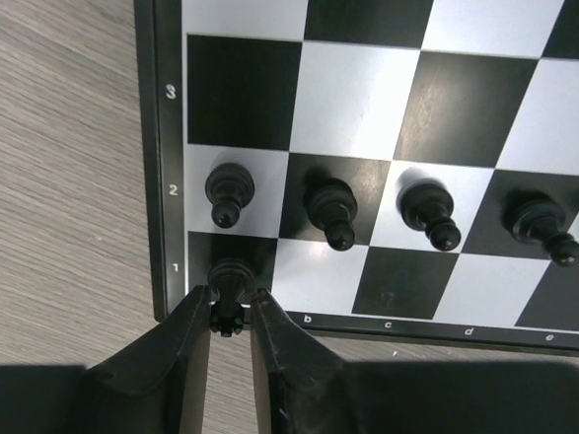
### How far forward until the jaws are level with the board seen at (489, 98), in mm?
Around 24 millimetres.

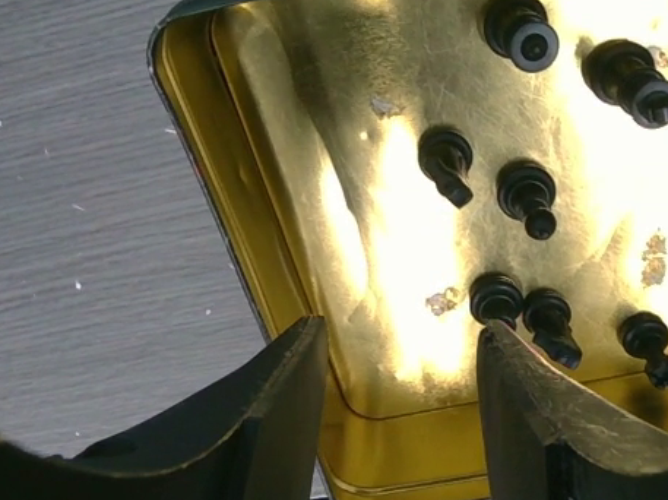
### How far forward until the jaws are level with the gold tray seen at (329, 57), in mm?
Around 90 millimetres.

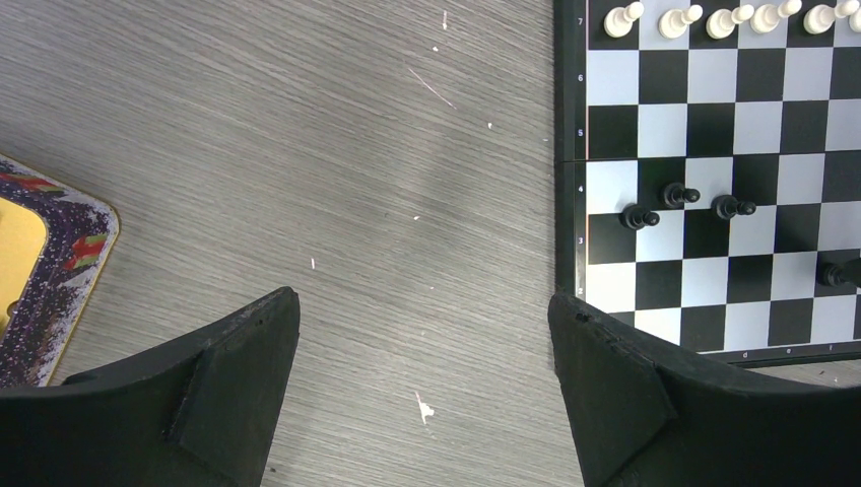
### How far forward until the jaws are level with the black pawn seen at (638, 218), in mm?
Around 101 millimetres.

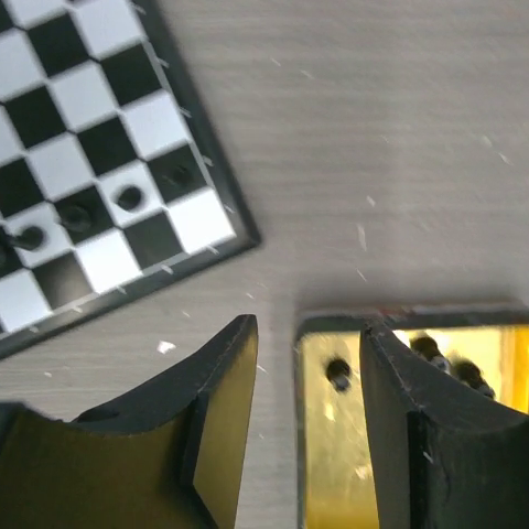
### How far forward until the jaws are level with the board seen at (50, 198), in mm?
Around 139 millimetres.

